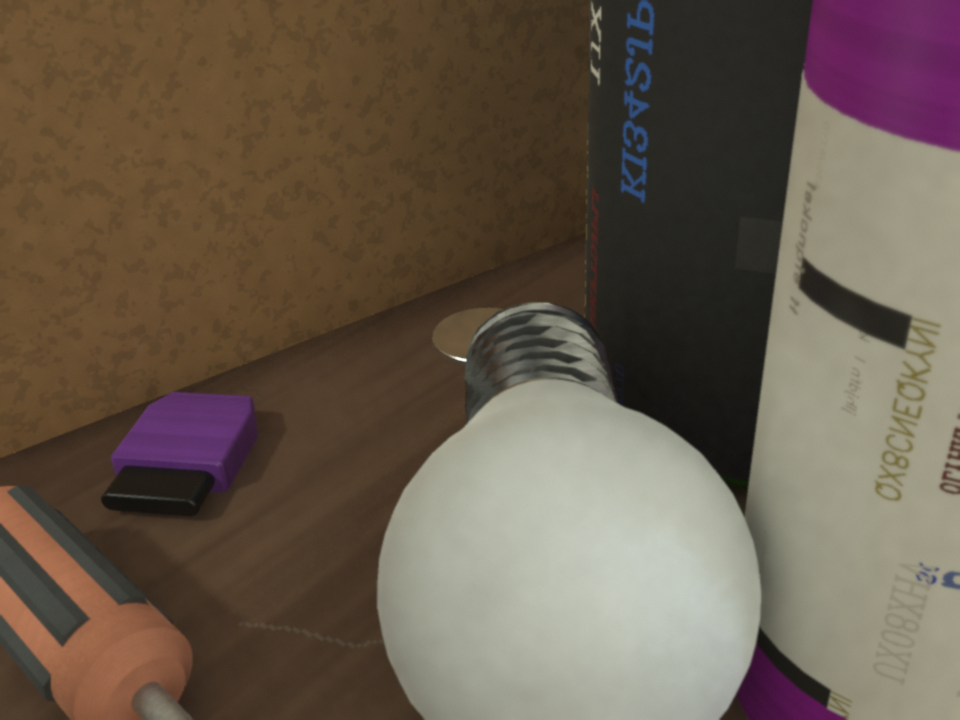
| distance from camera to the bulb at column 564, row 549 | 11 cm |
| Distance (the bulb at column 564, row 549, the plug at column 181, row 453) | 11 cm |
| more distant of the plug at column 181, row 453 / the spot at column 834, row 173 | The plug at column 181, row 453 |
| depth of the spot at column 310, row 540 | 18 cm |
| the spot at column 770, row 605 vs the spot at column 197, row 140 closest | The spot at column 770, row 605 |
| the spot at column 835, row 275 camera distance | 11 cm |
